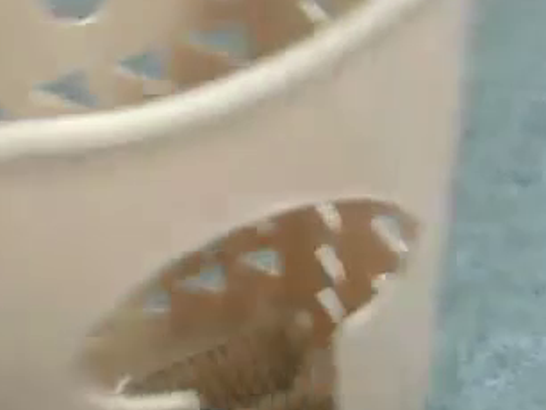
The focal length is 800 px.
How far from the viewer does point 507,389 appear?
0.231 metres

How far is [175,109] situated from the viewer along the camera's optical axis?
90mm

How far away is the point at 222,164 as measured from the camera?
0.097 m

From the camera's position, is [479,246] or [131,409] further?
[479,246]

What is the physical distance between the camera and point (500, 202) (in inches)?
11.38

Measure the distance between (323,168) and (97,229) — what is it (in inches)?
1.21

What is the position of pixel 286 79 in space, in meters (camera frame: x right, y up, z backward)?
(0.002, 0.014, -0.094)

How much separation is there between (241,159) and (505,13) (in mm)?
312

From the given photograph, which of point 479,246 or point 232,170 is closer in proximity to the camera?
point 232,170

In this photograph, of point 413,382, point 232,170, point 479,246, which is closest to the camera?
point 232,170

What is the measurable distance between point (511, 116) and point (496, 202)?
0.050 metres

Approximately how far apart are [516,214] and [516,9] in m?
0.136

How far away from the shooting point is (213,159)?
0.313 feet

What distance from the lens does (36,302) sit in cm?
9.7

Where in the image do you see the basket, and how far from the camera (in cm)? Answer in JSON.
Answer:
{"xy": [45, 262], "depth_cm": 9.3}

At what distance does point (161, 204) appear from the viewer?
96 millimetres

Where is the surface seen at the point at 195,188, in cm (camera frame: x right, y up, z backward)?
(-0.9, 0.2, -9.7)

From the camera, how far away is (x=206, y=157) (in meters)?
0.095
